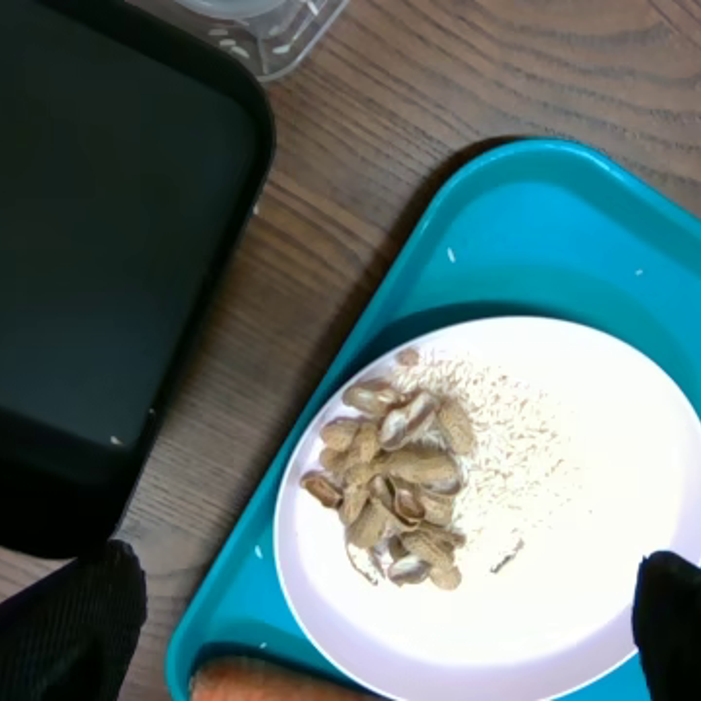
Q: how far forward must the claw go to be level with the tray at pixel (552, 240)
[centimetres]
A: 17.4 centimetres
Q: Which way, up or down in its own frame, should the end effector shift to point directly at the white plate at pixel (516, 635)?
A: down
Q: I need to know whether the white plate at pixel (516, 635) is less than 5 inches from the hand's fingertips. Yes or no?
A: no
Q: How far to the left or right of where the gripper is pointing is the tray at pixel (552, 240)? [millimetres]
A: 64 millimetres right
